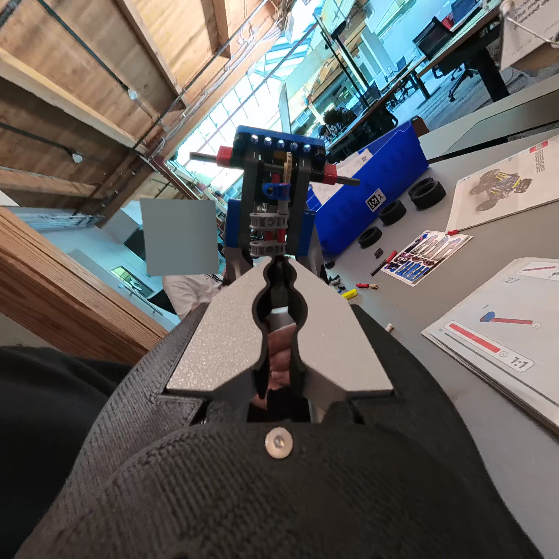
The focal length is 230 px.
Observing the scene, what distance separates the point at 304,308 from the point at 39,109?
437.3 centimetres

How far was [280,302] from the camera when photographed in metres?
0.24

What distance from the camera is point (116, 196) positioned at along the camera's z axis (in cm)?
493.2

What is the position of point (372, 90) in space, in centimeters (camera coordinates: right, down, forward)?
(123.0, -249.3, 309.1)

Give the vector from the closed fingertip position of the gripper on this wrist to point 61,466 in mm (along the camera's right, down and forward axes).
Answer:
(-181, 169, 42)

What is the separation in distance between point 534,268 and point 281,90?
4.634 ft

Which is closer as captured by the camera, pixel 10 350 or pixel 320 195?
pixel 10 350

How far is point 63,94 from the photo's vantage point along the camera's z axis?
8.603 ft

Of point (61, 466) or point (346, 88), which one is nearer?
point (61, 466)

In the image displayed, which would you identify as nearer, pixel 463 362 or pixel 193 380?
pixel 193 380

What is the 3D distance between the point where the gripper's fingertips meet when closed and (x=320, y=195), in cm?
54.0

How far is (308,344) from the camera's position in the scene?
0.08 metres

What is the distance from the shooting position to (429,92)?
4.66 metres

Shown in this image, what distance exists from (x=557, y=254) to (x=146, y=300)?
488.8cm

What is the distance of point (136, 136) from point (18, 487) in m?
5.72

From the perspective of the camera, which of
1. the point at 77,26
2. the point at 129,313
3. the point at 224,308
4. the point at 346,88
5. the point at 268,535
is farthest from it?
the point at 346,88

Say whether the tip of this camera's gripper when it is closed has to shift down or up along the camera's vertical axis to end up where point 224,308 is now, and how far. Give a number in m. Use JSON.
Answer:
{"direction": "down", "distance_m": 0.026}

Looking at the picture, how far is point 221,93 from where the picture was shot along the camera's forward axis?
4603 mm

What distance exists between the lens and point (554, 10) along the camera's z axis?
0.22m

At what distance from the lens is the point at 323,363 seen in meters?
0.07

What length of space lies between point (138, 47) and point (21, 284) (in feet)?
13.49

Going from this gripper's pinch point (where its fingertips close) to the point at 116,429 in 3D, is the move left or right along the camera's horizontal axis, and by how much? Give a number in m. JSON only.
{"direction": "left", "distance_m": 0.038}

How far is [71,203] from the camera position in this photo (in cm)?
424.5

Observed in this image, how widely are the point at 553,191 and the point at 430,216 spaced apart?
0.13m

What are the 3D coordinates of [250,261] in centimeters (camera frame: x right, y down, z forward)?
(-2.4, -1.5, 19.0)

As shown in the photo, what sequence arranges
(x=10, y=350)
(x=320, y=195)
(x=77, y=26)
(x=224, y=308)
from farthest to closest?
(x=77, y=26), (x=320, y=195), (x=10, y=350), (x=224, y=308)

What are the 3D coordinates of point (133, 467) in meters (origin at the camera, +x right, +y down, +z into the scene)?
(-0.029, 0.037, 0.046)
